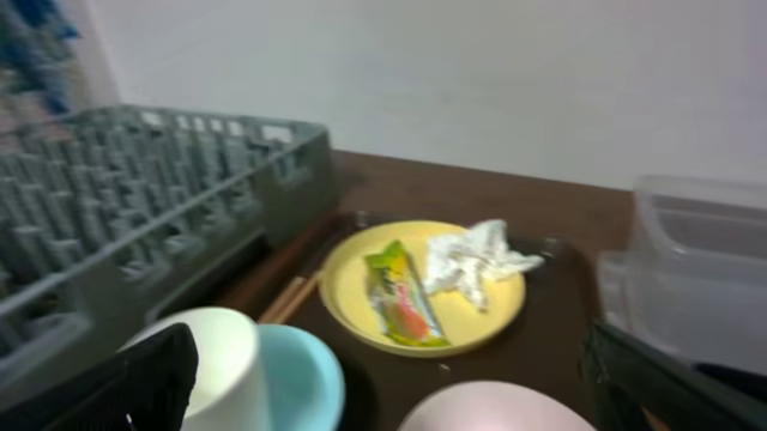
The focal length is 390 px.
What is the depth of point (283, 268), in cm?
40.9
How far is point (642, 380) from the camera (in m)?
0.068
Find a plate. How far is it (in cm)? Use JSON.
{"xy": [472, 327], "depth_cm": 32.4}
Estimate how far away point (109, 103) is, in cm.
93.1
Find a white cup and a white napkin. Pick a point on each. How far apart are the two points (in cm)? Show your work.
White cup: at (228, 407), depth ~ 18.7 cm
White napkin: at (470, 256), depth ~ 37.5 cm
Offset across the image ~ 16.9 cm
Depth offset = 37.5 - 18.7 = 18.8 cm
Total distance = sqrt(offset across the image**2 + depth offset**2) = sqrt(16.9**2 + 18.8**2) = 25.3 cm
